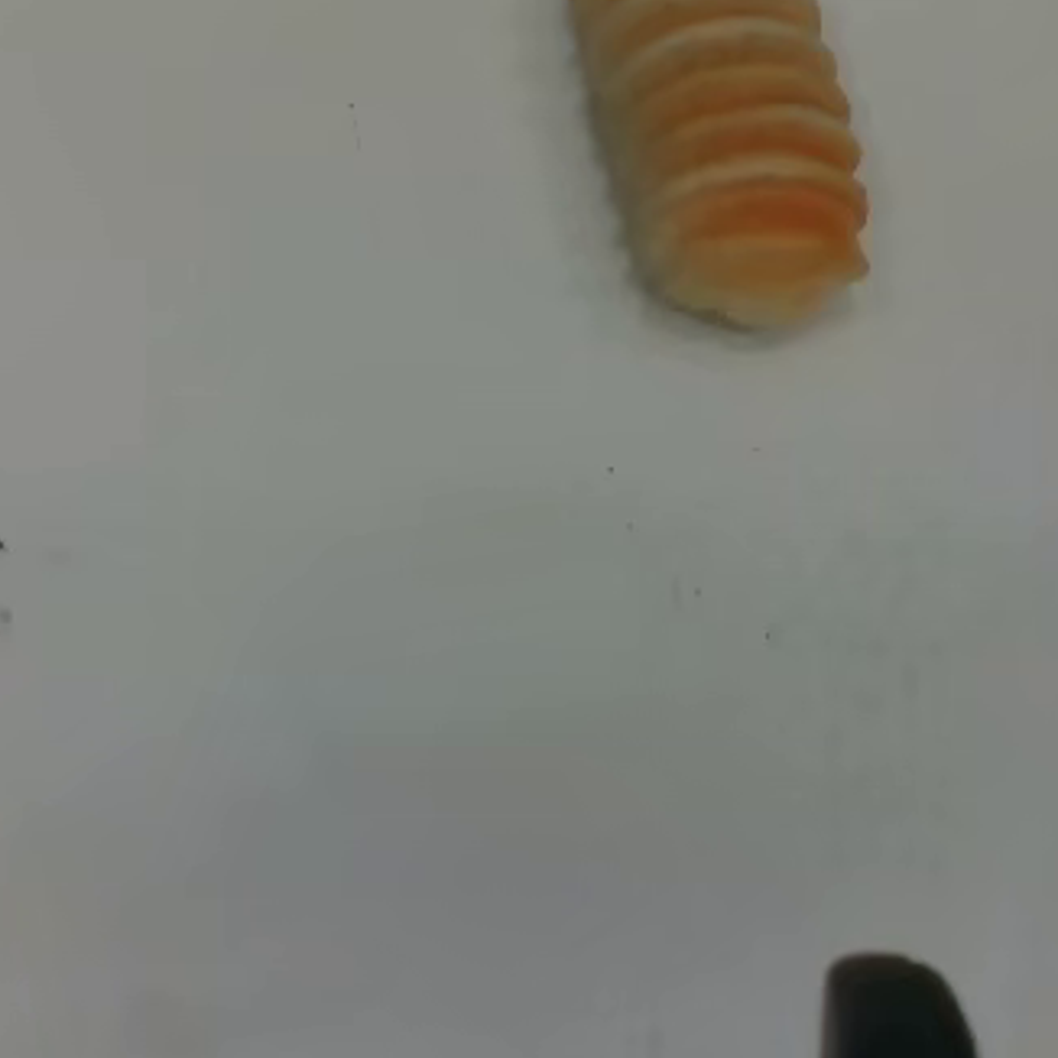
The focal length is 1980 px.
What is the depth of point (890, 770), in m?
0.467
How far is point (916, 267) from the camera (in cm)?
53.4
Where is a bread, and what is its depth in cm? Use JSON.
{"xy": [718, 95], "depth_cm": 51.1}
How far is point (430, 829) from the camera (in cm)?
46.3
